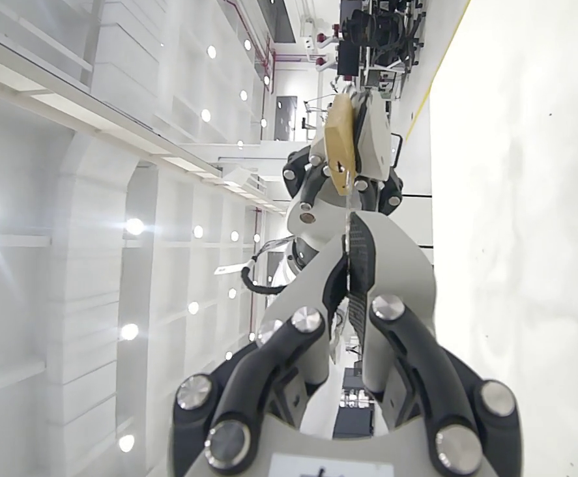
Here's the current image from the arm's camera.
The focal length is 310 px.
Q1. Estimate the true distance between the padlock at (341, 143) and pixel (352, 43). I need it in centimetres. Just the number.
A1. 443

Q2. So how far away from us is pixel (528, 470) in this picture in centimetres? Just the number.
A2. 26

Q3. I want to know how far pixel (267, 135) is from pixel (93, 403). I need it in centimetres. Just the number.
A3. 478

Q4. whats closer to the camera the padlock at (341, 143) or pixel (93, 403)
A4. padlock at (341, 143)

